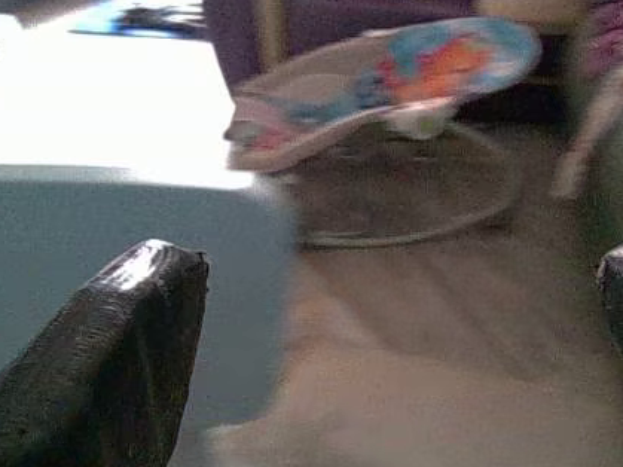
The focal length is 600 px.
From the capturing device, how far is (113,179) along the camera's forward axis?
36.1 centimetres

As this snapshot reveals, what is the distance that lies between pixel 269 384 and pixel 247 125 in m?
0.927

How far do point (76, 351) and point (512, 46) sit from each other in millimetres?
1275

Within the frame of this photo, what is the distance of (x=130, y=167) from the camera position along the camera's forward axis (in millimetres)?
368

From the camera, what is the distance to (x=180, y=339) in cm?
9.1

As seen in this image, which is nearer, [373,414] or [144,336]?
[144,336]

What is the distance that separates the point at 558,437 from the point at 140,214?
2.551ft

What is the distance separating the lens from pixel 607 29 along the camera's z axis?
3.393ft

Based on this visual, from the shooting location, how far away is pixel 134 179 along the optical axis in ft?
1.183

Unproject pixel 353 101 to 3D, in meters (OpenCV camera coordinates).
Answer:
(0.096, -0.298, 1.359)

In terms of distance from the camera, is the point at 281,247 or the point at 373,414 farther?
the point at 373,414

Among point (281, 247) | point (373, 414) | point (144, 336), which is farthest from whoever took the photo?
point (373, 414)

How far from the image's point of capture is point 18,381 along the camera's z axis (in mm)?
65

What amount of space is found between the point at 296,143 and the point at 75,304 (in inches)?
42.63

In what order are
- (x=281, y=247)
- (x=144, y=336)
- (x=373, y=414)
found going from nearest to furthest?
1. (x=144, y=336)
2. (x=281, y=247)
3. (x=373, y=414)

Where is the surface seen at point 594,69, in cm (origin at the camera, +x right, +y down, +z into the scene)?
(49.6, -28.8, 101.4)

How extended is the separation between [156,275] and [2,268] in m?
0.342

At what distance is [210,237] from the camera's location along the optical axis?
0.369 metres

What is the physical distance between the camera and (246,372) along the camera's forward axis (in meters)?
0.409

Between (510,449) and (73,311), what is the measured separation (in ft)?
3.045

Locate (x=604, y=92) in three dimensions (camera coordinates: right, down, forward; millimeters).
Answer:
(479, -230, 945)

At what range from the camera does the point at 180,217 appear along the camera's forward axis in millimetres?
366
